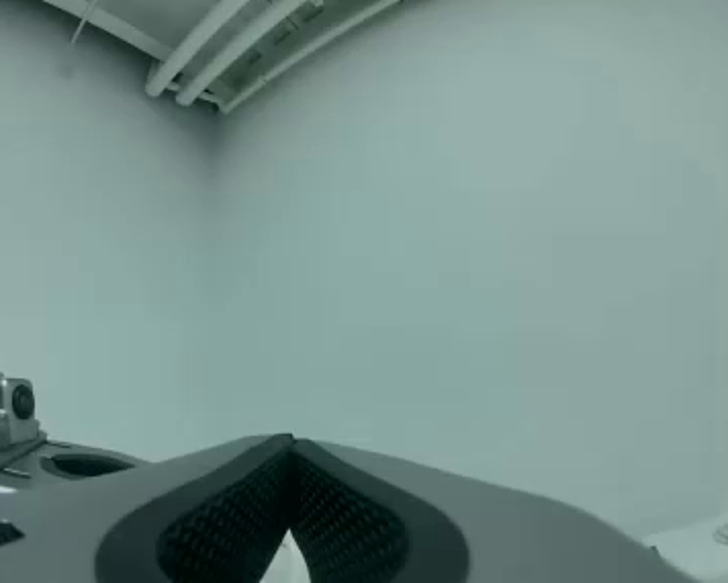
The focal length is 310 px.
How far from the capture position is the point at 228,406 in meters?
1.276

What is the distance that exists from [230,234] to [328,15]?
4.202 ft

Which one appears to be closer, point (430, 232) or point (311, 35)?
point (430, 232)

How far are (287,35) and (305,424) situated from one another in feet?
6.503

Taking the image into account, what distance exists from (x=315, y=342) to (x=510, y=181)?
0.817 m

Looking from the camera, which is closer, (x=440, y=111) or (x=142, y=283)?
(x=440, y=111)

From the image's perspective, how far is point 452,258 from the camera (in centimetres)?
91.3

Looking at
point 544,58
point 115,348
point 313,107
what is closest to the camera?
point 544,58

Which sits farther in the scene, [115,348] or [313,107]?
[313,107]

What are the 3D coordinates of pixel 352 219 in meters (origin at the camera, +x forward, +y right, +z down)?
(1.090, -0.037, -0.255)

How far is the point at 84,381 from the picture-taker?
2.912 feet

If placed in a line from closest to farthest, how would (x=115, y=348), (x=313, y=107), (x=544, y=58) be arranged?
(x=544, y=58), (x=115, y=348), (x=313, y=107)

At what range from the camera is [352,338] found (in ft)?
3.388

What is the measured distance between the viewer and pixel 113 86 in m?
1.091

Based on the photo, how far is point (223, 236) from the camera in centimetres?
143.0

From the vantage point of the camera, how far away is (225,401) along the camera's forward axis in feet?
4.224

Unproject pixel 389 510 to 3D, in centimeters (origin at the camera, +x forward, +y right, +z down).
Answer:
(6.5, 0.8, 5.1)

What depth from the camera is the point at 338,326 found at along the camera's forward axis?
3.486ft

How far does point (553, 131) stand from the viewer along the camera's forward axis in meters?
0.808

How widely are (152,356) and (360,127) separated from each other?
1308 mm

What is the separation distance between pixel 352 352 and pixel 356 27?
145.1cm

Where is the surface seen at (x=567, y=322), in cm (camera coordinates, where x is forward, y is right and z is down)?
(75.8, 52.8, 7.9)

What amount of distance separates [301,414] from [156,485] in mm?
1116
